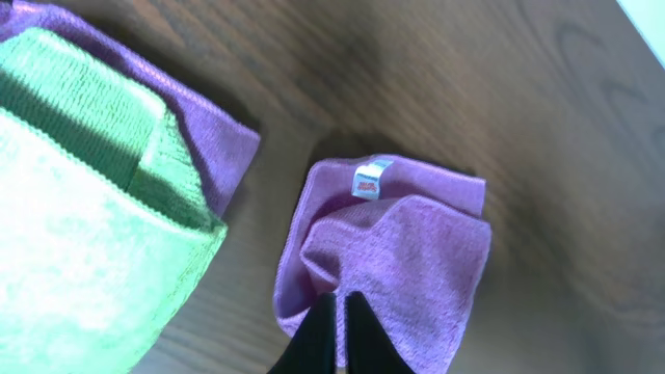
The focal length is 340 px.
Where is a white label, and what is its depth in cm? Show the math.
Location: (368, 171)
Endpoints: (362, 197), (376, 160)
Span in the image = sqrt((376 - 362)**2 + (197 - 160)**2) = 40 px
True span ~ 2.9 cm
Depth = focal length * true span / span in the image = 340 * 2.9 / 40 = 24.6 cm
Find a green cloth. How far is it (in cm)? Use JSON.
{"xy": [111, 232], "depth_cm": 13.6}
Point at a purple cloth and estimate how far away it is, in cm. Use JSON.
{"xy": [396, 247], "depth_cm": 25.1}
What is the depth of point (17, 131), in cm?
11.9
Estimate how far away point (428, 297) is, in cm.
26.3
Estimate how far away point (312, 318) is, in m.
0.076
